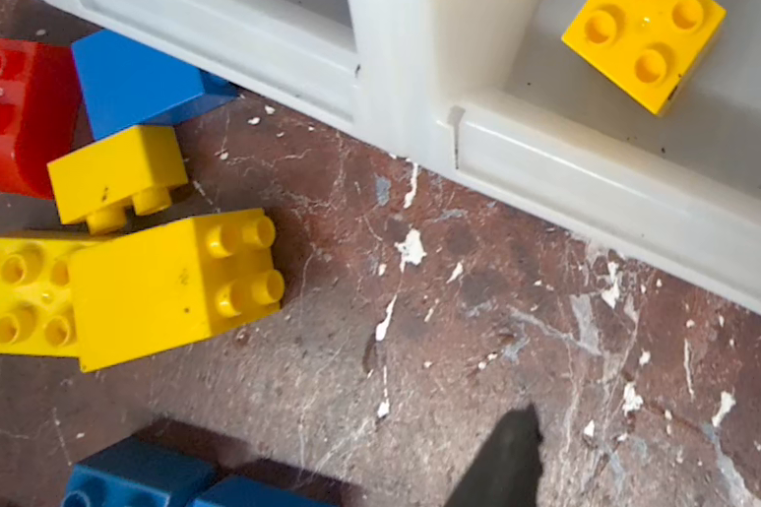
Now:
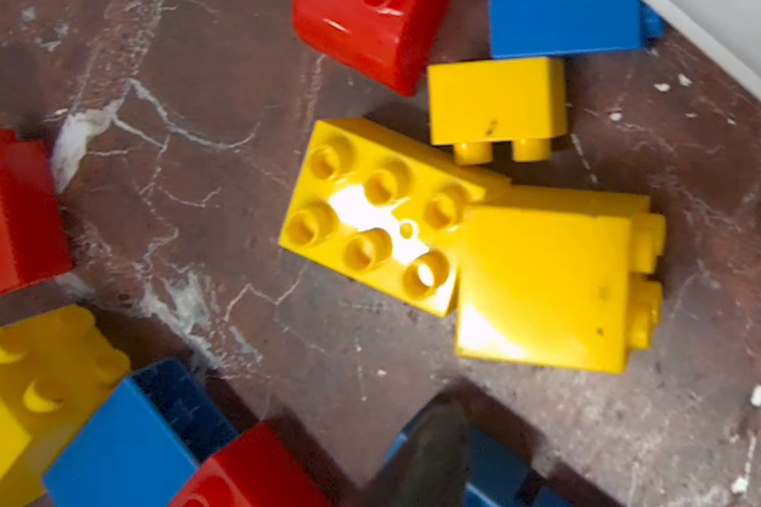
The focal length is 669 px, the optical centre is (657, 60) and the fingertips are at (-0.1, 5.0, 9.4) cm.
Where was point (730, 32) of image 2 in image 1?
[232, 57]
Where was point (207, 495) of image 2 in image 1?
out of view
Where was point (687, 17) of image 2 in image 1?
[200, 56]
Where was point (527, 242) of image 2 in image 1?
[118, 264]
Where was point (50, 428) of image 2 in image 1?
out of view
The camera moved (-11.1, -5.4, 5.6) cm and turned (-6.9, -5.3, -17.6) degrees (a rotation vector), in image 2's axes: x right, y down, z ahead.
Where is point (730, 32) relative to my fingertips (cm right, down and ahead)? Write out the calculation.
In image 1: (232, 57)
Lens distortion: small
With the camera's turn undone = (232, 57) rotated by (6.9, 5.3, 17.6) degrees = (338, -136)
Parallax in x = 338 − 730 = -392 px
Pixels from centre = 338 − 657 = -319 px
Depth = (focal length × move right − pixels from centre × move ahead) ÷ parallax = (669 × (-11.1) − (-319) × 5.6) ÷ (-392) = (-7425.9 − (-1786.4)) ÷ (-392) = -5639.5 ÷ (-392) = 14.4 cm
Right of the camera = (x − centre x) × depth ÷ focal length = (730 − 657) × 14.4 ÷ 669 = 1.6 cm
Down from the camera = (y − centre y) × depth ÷ focal length = (32 − 60) × 14.4 ÷ 669 = -0.6 cm
From the fingertips = (right, down, depth) − fingertips = (1.6, -0.6, 14.4) − (-0.1, 5.0, 9.4) = (1.7, -5.6, 5.0) cm
If I closed now, would that point be between the fingertips? no
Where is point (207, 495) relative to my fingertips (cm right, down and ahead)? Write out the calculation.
In image 1: out of view, so can't triangulate
Depth by eye ≈ 17.1 cm
Right of the camera ≈ -11.5 cm
Down from the camera ≈ 10.5 cm
From the fingertips = (right, down, depth) − fingertips = (-11.5, 10.5, 17.1) − (-0.1, 5.0, 9.4) = (-11.4, 5.5, 7.7) cm
If I closed now, would that point be between the fingertips? no
